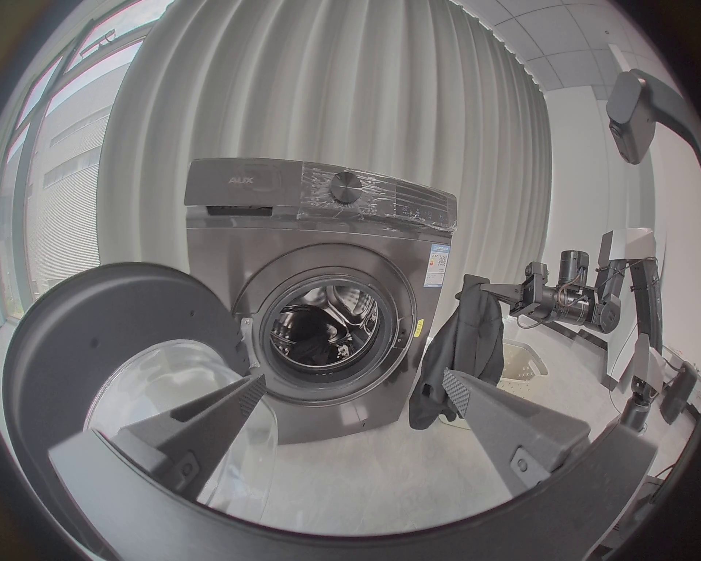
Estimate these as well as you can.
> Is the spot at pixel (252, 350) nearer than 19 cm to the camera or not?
No.
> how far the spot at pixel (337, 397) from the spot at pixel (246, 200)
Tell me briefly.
roughly 55.1 cm
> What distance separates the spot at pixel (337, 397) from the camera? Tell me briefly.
Depth: 50.8 cm.
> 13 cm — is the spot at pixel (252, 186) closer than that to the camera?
No.
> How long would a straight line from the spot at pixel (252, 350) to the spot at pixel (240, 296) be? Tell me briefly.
roughly 13.4 cm
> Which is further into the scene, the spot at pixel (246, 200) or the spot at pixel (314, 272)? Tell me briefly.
The spot at pixel (314, 272), I'd say.
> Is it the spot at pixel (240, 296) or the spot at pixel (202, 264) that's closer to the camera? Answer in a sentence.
The spot at pixel (202, 264) is nearer.
